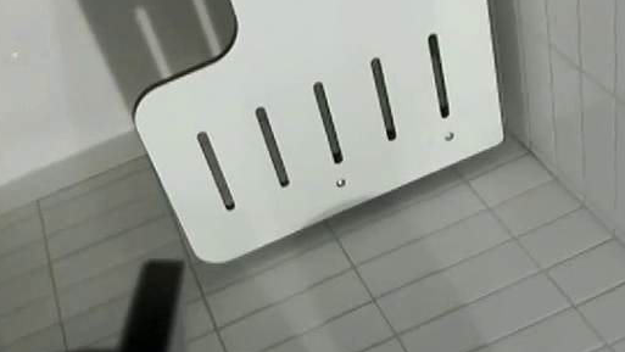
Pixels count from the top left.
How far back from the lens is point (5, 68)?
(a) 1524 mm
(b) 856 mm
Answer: (a)
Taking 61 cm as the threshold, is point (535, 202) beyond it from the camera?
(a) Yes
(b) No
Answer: (a)
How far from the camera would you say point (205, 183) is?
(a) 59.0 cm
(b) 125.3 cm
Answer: (b)
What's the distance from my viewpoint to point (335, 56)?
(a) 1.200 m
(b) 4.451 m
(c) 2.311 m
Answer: (a)
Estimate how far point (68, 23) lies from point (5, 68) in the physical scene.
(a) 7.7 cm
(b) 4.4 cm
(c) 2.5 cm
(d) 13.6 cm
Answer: (d)
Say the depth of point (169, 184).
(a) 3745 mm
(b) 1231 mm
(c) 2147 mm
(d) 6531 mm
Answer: (b)
